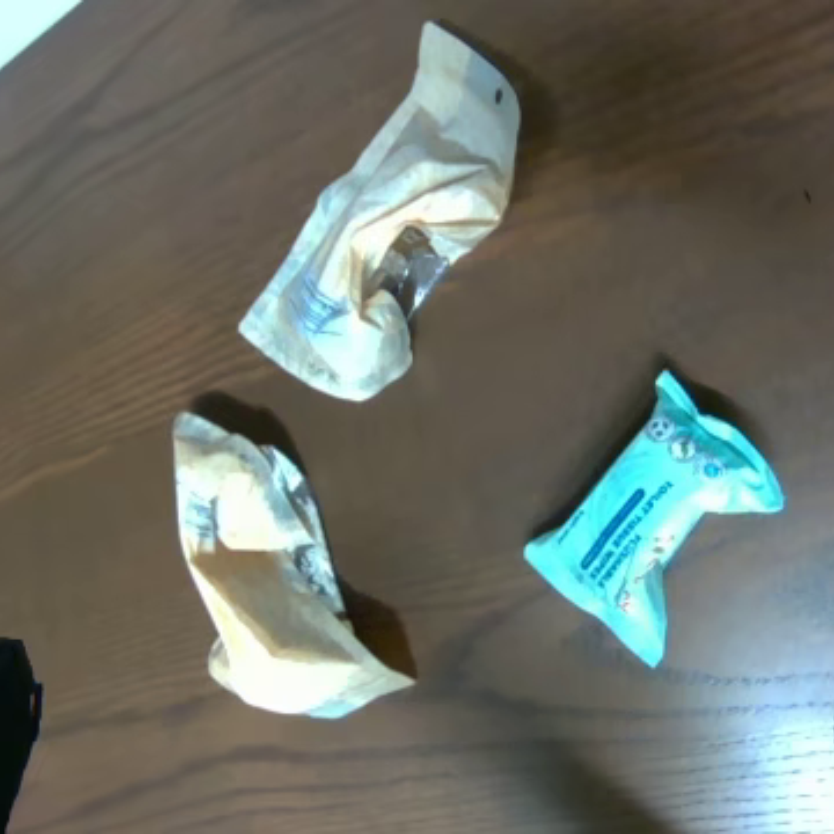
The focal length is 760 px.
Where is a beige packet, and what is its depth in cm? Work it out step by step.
Position in the image: (288, 656)
Edges: (202, 597), (323, 534)
Span in the image = sqrt((323 - 202)**2 + (597 - 534)**2) = 136 px
Actual span ~ 8.3 cm
Distance = focal length * actual span / span in the image = 760 * 8.3 / 136 = 46.4 cm
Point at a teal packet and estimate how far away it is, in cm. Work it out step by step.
Position in the image: (691, 471)
Edges: (587, 610), (732, 426)
Span in the image = sqrt((732 - 587)**2 + (610 - 426)**2) = 234 px
Actual span ~ 11.2 cm
Distance = focal length * actual span / span in the image = 760 * 11.2 / 234 = 36.4 cm
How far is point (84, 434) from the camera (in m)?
0.58
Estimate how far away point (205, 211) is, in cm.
53.4
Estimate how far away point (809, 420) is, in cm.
36.4
